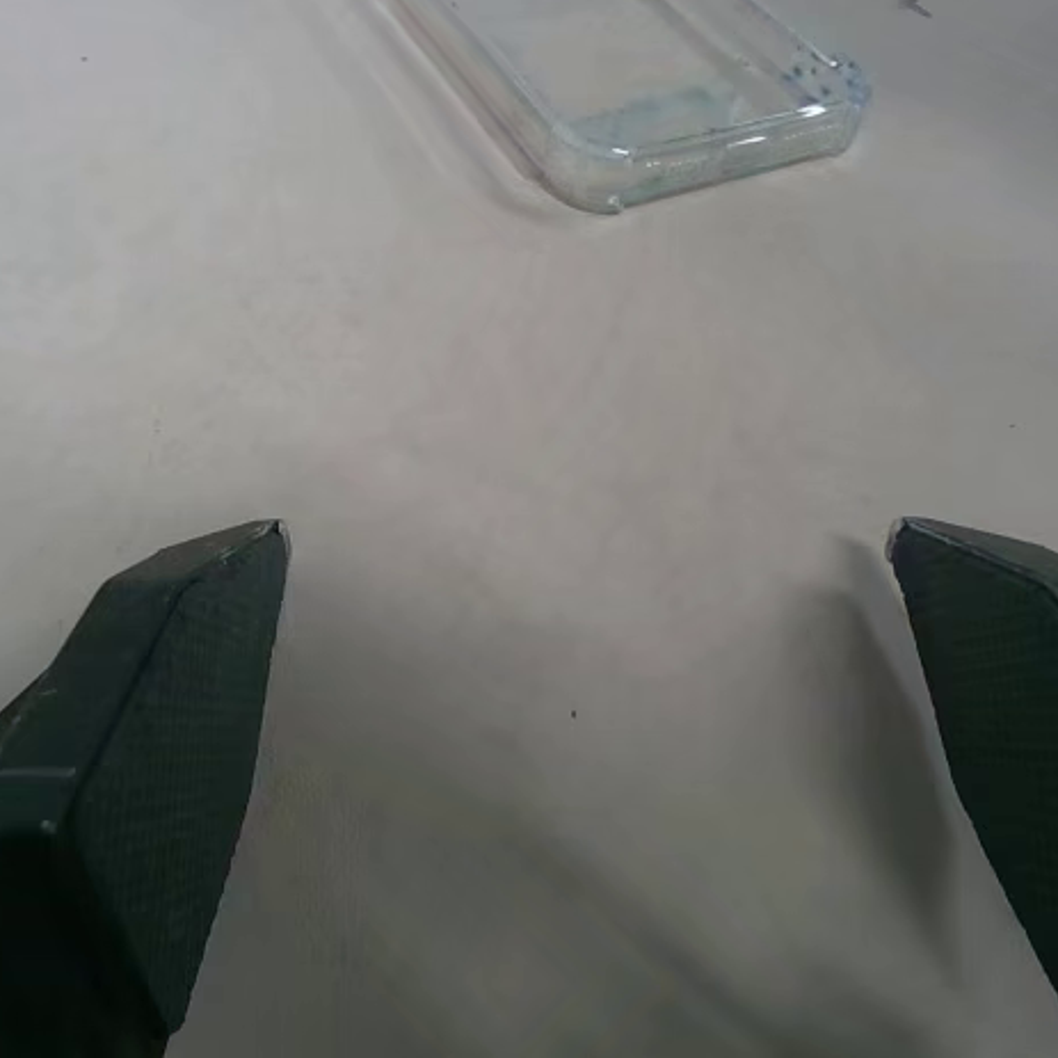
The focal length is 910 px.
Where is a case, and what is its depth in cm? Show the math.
Position in the image: (634, 78)
Endpoints: (467, 87), (867, 87)
Apparent size = 867 - 467 = 400 px
Real size ≈ 7.3 cm
Depth = focal length × real size / apparent size = 910 × 7.3 / 400 = 16.6 cm
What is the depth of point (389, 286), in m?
0.133
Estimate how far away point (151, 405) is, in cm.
11.8
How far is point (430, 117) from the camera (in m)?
0.156
